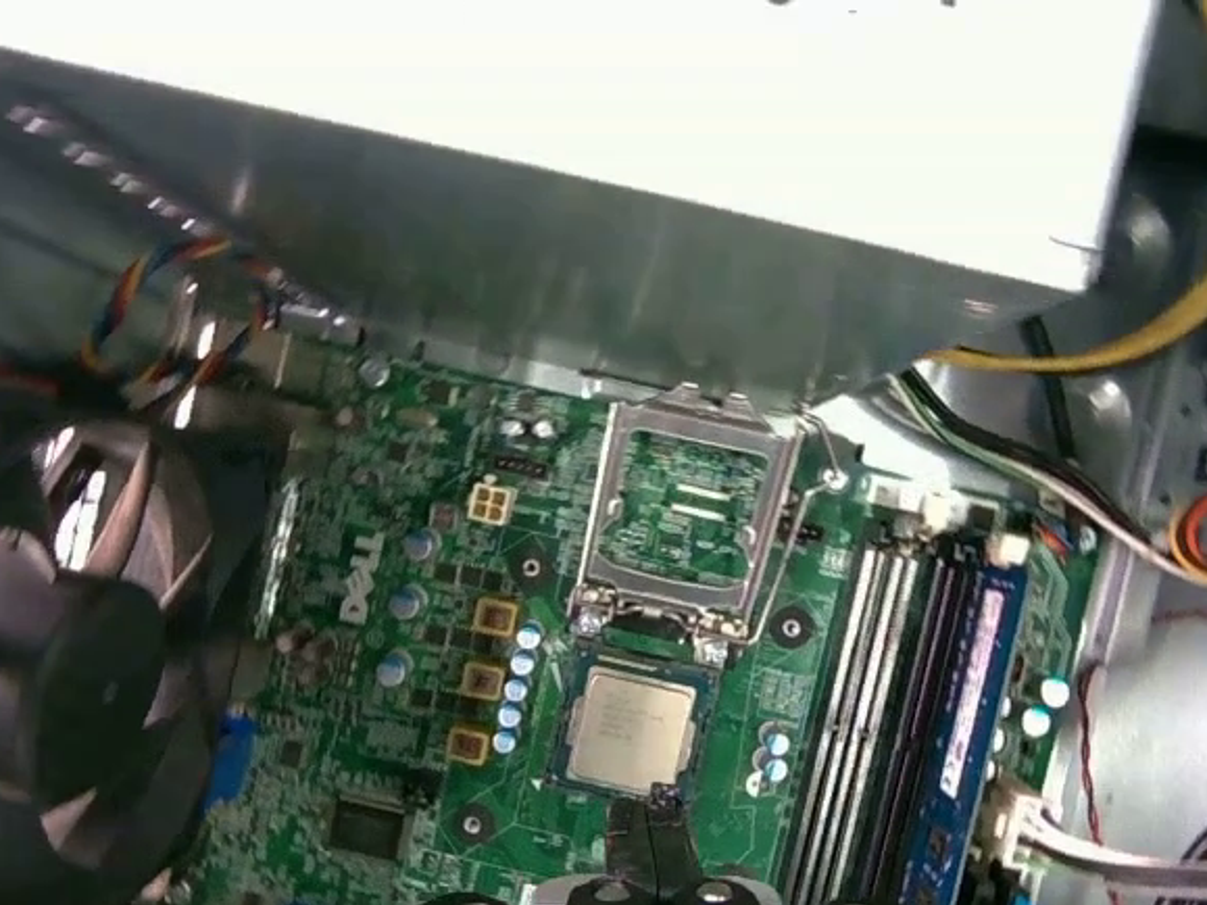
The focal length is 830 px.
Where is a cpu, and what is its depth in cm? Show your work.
Position in the image: (632, 728)
Edges: (574, 717), (692, 746)
Size in the image = sqrt((692 - 574)**2 + (746 - 717)**2) = 122 px
Physical size ~ 3.3 cm
Depth = focal length * physical size / size in the image = 830 * 3.3 / 122 = 22.5 cm
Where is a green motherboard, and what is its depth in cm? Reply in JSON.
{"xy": [390, 730], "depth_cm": 23.4}
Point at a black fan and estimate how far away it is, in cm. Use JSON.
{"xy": [57, 668], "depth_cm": 12.3}
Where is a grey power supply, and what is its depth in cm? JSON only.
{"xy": [557, 126], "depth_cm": 9.1}
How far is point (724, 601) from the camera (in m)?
0.227
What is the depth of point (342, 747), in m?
0.234
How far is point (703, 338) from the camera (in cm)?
15.8
